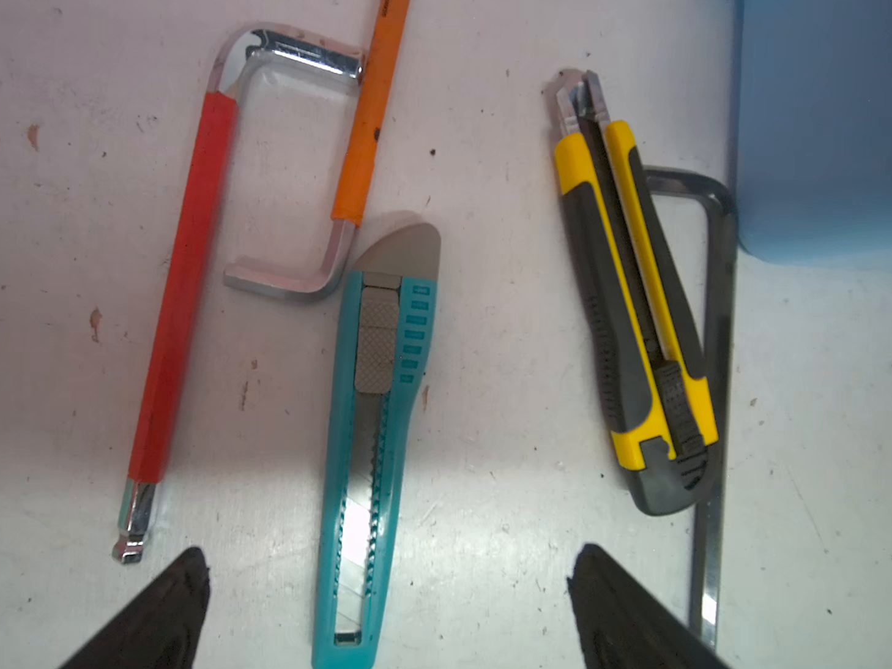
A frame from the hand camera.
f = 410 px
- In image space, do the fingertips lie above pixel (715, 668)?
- yes
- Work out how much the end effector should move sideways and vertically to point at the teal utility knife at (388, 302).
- right 3 millimeters, then up 34 millimeters
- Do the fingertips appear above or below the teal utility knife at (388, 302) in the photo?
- below
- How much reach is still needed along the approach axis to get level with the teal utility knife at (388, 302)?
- around 73 millimeters
